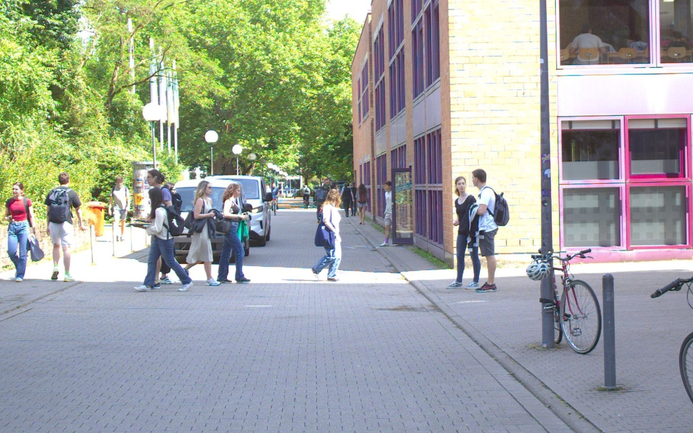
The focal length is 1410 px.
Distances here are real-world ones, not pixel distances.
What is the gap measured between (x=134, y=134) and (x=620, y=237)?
1525 inches

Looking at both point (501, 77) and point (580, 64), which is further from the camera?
point (580, 64)

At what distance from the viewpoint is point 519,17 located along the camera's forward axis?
26.2 metres

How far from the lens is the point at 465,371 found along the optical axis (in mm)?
12143

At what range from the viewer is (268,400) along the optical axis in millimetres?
10529

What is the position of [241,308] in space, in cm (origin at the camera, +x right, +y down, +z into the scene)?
(-140, 122, 1875)

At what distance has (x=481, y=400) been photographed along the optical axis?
10.5 m

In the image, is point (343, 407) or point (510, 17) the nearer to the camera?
point (343, 407)

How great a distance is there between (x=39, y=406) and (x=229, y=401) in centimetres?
139

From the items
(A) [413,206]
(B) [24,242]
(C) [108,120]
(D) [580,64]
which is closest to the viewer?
(B) [24,242]

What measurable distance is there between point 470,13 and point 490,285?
656cm

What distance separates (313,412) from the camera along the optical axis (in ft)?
32.7

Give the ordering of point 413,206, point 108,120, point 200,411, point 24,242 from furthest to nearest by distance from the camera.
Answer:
point 108,120
point 413,206
point 24,242
point 200,411

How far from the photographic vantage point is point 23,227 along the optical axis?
926 inches

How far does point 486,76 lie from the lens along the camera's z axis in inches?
1032

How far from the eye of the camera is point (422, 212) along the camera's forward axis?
38.0m

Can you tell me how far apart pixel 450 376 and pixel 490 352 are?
1.70 meters

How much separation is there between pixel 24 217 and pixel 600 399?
50.0 feet

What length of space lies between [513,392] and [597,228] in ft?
52.7

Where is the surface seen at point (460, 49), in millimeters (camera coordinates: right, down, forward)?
(2122, -3090, 26195)

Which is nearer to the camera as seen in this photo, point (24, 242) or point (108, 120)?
point (24, 242)

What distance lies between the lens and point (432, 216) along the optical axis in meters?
34.8

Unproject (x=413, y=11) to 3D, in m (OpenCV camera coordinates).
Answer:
(1.94, -5.87, 40.65)
